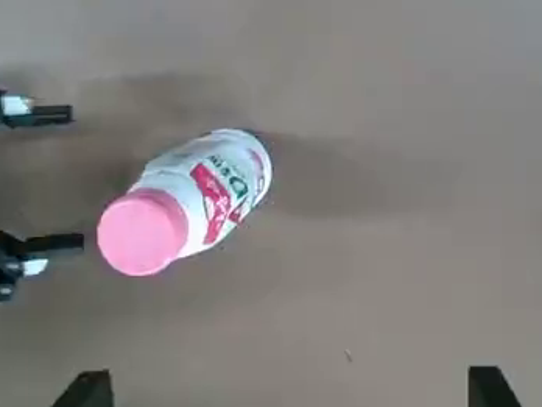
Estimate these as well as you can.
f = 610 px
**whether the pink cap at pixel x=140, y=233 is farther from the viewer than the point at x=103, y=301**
No.

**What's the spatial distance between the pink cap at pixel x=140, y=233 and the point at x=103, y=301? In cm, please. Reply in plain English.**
I get 26.1 cm.

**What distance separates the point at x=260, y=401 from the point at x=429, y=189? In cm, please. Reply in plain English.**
Roughly 23.2 cm in a straight line.

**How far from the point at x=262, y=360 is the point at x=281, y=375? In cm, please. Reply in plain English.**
Close to 2.0 cm.

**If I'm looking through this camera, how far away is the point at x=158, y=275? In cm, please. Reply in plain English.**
51.9 cm from the camera.

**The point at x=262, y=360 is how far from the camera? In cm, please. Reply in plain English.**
Approximately 52.1 cm.

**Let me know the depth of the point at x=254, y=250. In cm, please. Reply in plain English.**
Estimated at 50.0 cm.

